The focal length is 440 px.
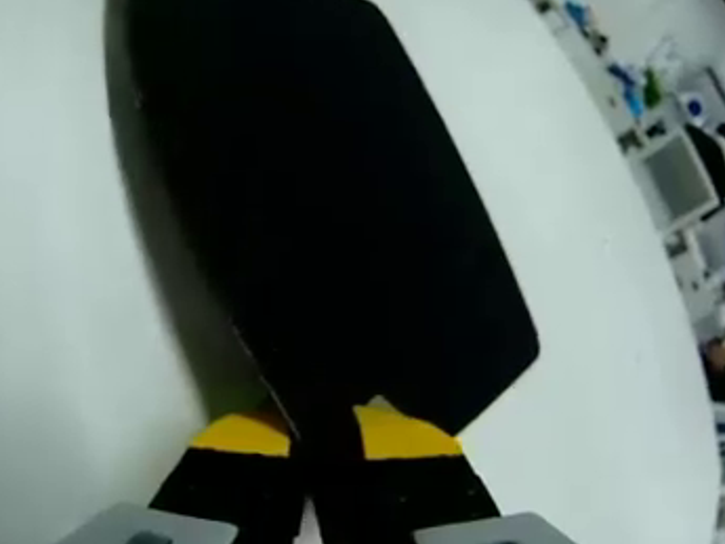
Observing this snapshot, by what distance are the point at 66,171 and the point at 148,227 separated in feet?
0.098

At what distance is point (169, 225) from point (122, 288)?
0.083 ft

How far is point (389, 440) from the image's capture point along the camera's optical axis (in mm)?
90

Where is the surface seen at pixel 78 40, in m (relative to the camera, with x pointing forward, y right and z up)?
(0.114, -0.098, 0.076)

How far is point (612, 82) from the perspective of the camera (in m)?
2.140

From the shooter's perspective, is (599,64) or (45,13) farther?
(599,64)

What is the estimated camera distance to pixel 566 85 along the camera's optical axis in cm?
67.4

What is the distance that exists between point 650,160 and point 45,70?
2.390 metres

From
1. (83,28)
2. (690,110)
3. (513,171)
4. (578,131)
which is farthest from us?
(690,110)

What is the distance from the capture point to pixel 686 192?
173.3 centimetres

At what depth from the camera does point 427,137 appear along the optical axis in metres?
0.237

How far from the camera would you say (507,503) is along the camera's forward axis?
183mm

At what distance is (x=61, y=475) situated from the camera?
0.262 feet

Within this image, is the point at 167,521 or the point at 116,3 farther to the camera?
the point at 116,3

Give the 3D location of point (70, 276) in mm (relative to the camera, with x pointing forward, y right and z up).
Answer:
(97, -75, -4)

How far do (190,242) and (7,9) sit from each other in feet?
0.357

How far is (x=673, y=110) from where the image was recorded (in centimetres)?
375.7

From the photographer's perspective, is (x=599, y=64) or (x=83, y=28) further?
(x=599, y=64)

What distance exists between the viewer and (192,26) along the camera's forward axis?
14.8cm

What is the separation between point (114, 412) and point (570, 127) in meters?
0.607

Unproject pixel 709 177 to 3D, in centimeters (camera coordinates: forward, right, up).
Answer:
(169.8, 175.0, 38.2)

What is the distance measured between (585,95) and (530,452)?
0.852 m

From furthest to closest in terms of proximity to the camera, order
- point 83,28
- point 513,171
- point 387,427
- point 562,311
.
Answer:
point 513,171 > point 562,311 > point 83,28 > point 387,427
